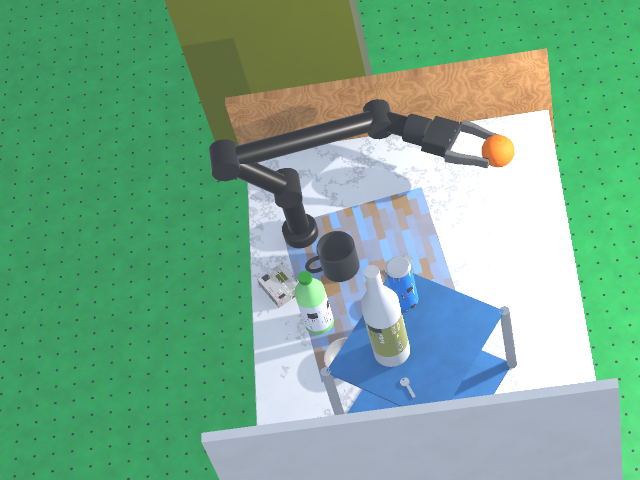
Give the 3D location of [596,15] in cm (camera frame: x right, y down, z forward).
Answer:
(86.2, -70.0, 514.0)

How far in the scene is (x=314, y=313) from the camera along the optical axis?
12.016 feet

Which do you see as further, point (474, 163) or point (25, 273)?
point (25, 273)

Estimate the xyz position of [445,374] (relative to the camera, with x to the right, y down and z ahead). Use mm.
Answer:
(256, 275, 3367)

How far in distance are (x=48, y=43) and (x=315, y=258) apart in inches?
80.36

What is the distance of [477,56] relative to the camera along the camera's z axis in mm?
5127

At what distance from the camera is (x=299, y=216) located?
380.8 centimetres

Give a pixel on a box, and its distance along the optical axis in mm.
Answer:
(279, 284), 3797 mm

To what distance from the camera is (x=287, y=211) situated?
3788mm

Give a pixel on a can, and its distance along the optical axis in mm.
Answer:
(402,282), 3378 mm

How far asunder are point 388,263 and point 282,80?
1.555 metres

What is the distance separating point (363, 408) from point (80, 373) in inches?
53.16

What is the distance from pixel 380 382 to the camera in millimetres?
3382

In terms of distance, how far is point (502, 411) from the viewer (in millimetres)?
3005

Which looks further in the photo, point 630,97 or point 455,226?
point 630,97

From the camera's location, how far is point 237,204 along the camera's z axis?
4956 millimetres

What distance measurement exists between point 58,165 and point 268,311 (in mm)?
1586

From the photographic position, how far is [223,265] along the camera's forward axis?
4.836 m

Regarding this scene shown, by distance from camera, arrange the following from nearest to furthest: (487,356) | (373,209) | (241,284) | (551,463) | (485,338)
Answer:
(551,463)
(485,338)
(487,356)
(373,209)
(241,284)
